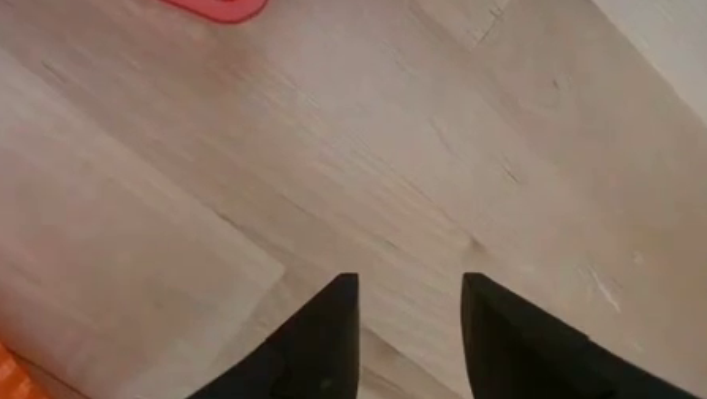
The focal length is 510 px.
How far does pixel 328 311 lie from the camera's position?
82mm

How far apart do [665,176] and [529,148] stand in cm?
6.0

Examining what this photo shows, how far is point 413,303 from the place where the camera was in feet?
0.581

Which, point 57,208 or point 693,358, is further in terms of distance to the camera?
point 693,358

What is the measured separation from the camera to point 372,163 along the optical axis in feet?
0.561

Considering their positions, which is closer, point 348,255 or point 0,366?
point 0,366

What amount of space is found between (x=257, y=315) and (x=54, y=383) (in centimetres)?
6.3

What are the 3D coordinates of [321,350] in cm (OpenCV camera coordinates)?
(-0.4, 2.0, 6.8)

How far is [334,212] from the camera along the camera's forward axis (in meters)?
0.169

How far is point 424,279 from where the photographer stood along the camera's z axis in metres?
0.177

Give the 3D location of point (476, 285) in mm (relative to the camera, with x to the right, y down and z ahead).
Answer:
(24, 16, 97)

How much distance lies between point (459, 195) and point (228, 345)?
0.301 ft

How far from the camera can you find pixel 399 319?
6.95 inches

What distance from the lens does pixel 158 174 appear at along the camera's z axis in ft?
0.517

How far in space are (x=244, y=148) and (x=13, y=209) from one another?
2.68 inches

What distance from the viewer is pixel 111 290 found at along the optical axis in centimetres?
15.7

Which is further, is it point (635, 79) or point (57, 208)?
point (635, 79)

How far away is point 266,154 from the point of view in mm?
164

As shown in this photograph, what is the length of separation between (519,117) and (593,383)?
134 millimetres

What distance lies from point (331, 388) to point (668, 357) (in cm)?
19.3

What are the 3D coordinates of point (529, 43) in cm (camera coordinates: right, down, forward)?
(6.2, -5.5, 18.0)
